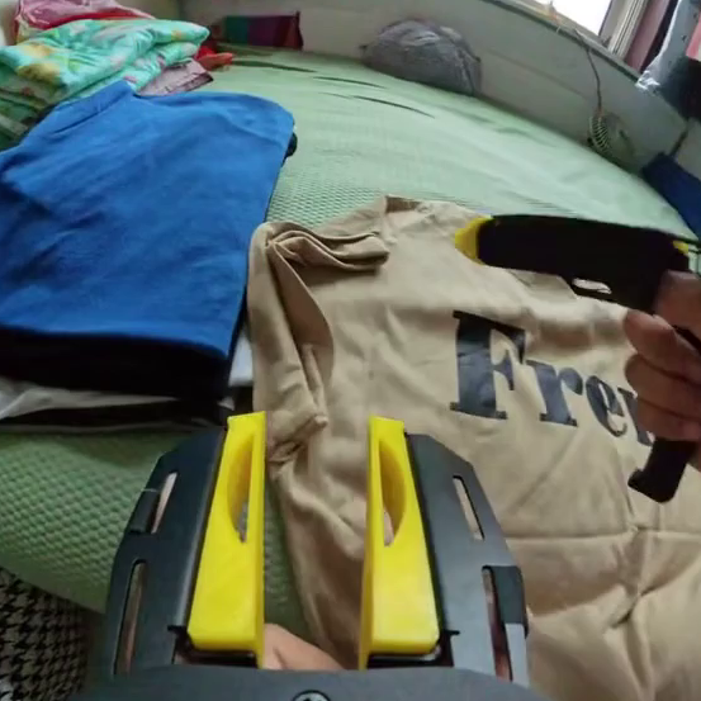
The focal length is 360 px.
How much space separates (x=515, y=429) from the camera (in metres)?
0.245

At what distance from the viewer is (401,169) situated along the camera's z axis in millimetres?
454

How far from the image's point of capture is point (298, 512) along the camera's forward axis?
0.186m

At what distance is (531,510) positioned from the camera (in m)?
0.211

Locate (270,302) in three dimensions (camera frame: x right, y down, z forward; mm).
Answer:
(-51, -32, 230)

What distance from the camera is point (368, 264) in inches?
11.67

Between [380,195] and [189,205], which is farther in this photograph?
[380,195]

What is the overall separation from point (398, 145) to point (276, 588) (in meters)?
0.598

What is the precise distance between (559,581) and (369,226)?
1.077ft

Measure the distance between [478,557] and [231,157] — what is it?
0.311 metres

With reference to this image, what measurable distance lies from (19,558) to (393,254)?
383 millimetres

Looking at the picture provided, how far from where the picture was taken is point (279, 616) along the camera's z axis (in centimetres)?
16.5

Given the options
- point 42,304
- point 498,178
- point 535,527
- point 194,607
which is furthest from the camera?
point 498,178

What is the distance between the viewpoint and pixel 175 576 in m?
0.059

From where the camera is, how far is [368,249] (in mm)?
298

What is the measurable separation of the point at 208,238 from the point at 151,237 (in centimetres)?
3.9

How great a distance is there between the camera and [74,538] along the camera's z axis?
155 mm

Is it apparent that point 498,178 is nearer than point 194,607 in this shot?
No

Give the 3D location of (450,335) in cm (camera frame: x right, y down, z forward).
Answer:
(7.8, -1.4, 27.5)

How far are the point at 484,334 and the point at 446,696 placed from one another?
0.272 meters

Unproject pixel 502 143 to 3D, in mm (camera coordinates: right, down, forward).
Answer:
(354, -499, 743)

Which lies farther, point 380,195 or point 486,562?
point 380,195

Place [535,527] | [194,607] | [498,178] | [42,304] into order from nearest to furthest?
[194,607]
[42,304]
[535,527]
[498,178]
